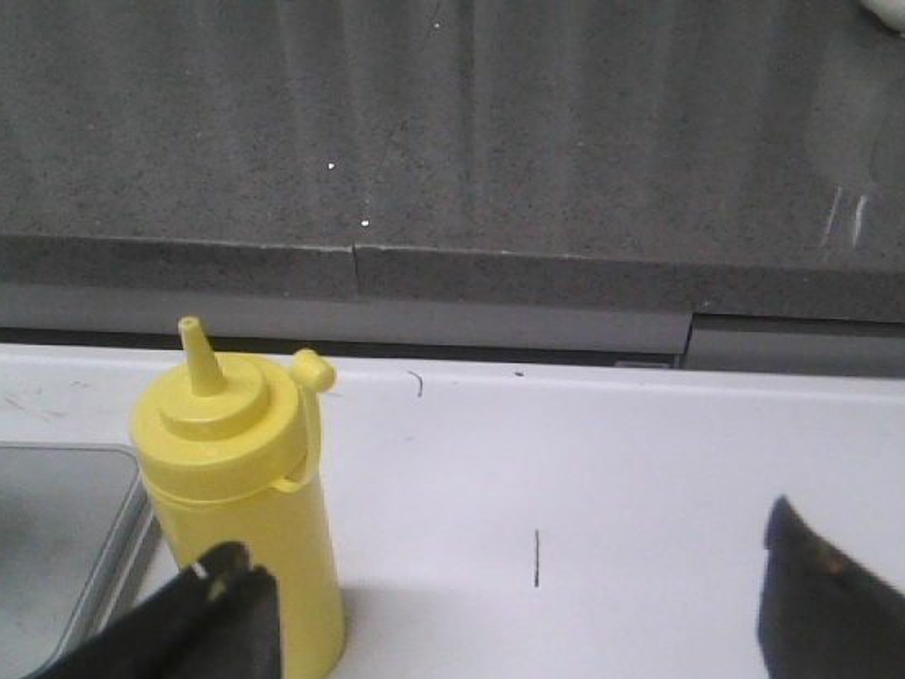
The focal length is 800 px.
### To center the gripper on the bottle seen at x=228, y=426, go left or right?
Hmm, left.

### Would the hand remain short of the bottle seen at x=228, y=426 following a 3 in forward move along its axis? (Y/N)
Y

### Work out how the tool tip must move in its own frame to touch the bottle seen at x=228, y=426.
It's 3.8 in to the left, 1.7 in down and 6.0 in forward.

